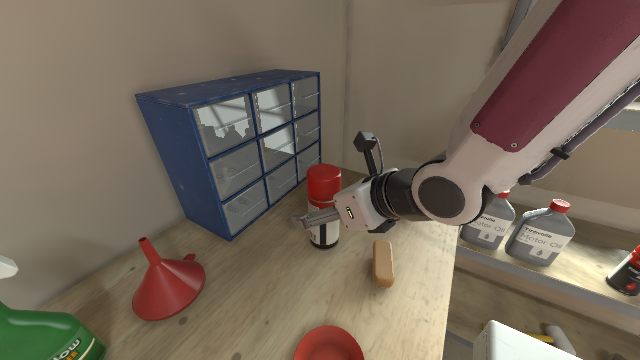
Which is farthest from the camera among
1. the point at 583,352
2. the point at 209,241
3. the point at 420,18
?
the point at 583,352

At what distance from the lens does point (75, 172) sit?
0.391 metres

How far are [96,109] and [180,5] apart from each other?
0.258 meters

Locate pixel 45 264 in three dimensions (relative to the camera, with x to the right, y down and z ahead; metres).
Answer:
(-0.463, 0.142, 0.389)

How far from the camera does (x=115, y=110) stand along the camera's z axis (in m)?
0.415

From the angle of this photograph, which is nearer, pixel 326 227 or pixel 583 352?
pixel 326 227

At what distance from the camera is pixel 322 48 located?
915 millimetres

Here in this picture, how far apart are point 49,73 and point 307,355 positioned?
55.5cm

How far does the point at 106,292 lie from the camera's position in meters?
0.414

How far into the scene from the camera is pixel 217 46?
0.546 meters

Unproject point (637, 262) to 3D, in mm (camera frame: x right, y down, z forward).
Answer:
(846, 220, 614)

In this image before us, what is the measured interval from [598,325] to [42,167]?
76.84 inches

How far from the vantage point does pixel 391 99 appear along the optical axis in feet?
3.559

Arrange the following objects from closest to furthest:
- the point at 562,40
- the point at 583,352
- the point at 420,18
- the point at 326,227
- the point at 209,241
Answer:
the point at 562,40 < the point at 326,227 < the point at 209,241 < the point at 420,18 < the point at 583,352

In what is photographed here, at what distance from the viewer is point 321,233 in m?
0.461

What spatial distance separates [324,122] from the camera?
1086 mm

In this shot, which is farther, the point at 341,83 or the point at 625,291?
the point at 341,83

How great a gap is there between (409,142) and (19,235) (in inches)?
48.19

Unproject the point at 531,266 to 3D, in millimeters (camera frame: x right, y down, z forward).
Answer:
(677, 277, 737)

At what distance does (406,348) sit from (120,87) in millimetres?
637

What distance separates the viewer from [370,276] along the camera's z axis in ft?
1.421

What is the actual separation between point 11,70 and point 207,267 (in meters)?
0.401

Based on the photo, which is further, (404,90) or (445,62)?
(404,90)
